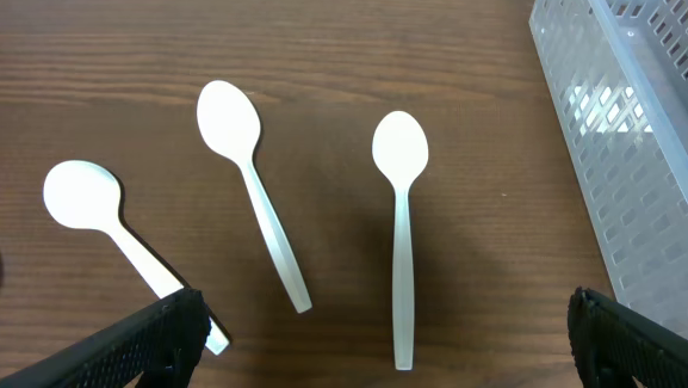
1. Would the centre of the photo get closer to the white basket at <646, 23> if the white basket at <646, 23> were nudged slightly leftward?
Yes.
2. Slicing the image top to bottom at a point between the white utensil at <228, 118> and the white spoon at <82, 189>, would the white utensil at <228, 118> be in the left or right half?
Right.
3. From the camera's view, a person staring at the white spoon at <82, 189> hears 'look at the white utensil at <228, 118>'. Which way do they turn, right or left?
Right.
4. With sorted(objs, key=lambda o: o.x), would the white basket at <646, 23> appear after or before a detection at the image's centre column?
After.
